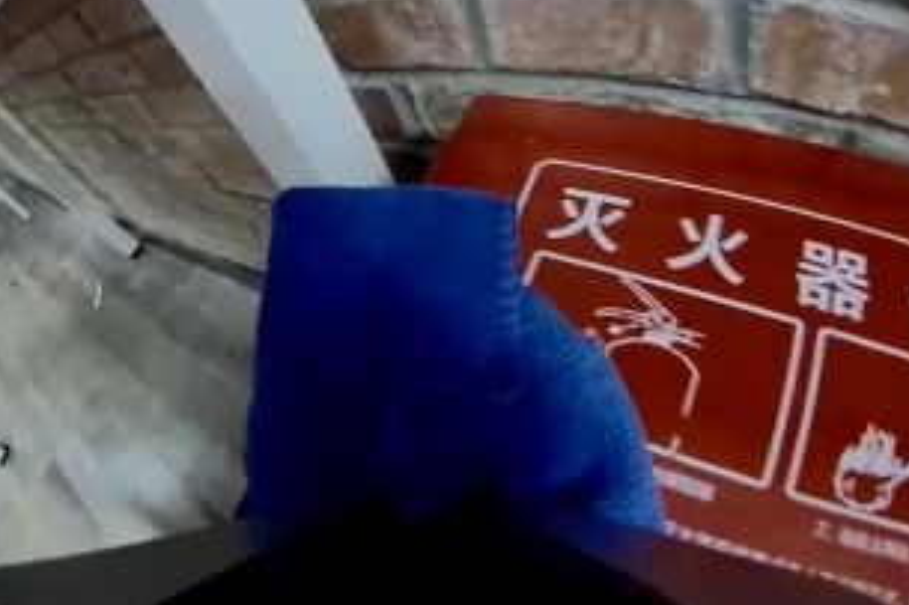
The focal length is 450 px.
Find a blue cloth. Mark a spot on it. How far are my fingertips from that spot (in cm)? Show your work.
Where the fingertips would meet: pixel (395, 477), depth ≈ 10.7 cm
Blue cloth: pixel (418, 382), depth ≈ 10.7 cm
Forward = object depth - fingertip depth = 10.7 - 10.7 = 0.0 cm
Right of the fingertips ≈ 0.6 cm
Down from the fingertips ≈ -2.4 cm
Distance = √(forward² + right² + down²) = √(0.0² + 0.6² + (-2.4)²) = 2.5 cm
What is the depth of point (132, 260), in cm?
117.9
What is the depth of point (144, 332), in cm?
99.5
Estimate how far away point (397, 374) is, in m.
0.11
